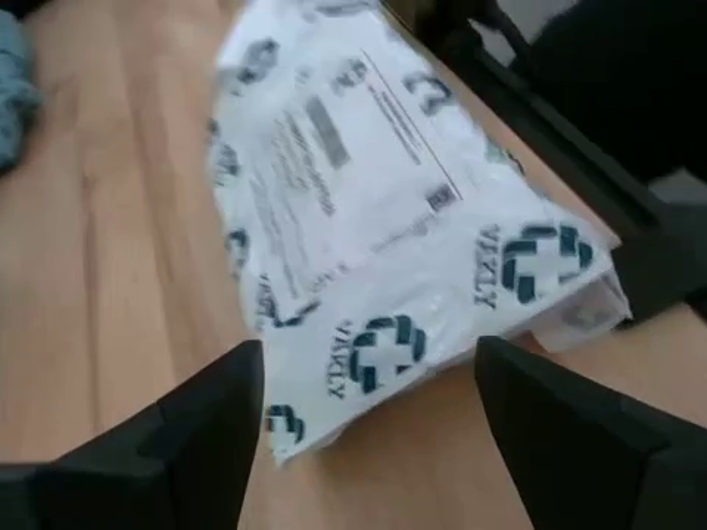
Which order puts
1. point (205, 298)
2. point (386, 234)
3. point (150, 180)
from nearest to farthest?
point (386, 234) < point (205, 298) < point (150, 180)

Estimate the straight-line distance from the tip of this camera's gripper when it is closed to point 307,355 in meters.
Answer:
0.046

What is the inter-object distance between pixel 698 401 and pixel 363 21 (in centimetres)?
19.0

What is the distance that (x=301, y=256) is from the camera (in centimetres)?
17.1

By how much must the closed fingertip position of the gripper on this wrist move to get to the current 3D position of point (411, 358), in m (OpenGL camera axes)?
(0.013, -0.006, -0.026)

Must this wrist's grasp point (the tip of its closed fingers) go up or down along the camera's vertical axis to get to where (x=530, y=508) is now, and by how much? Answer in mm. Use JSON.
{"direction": "down", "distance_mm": 23}

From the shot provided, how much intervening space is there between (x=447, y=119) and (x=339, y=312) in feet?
0.250

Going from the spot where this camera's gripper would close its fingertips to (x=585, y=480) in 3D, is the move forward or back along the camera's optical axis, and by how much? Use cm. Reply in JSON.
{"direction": "back", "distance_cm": 3.9}

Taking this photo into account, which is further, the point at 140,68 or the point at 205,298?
the point at 140,68

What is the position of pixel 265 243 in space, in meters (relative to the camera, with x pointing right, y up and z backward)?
(-0.034, 0.008, -0.184)

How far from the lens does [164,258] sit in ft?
0.849

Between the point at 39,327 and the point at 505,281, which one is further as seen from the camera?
the point at 39,327

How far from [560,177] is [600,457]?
16.3 centimetres

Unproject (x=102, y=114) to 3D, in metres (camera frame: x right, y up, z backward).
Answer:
(-0.198, 0.119, -0.364)

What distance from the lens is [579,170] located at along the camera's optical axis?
0.678 feet

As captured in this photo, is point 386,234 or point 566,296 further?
point 386,234

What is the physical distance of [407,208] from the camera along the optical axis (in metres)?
0.158

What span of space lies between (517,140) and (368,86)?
77mm

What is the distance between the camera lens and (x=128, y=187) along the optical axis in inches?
11.91

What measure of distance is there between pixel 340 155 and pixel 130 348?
14.6cm

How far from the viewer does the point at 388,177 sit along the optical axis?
16.8 centimetres

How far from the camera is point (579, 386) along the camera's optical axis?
0.265 feet

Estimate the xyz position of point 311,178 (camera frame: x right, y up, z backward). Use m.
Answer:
(-0.017, 0.033, -0.185)

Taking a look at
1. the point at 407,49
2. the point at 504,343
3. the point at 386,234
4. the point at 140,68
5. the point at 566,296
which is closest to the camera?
the point at 504,343

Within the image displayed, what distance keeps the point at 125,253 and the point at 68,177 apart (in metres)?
0.114

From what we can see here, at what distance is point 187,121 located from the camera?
0.318m

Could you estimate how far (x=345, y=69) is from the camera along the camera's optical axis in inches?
7.91
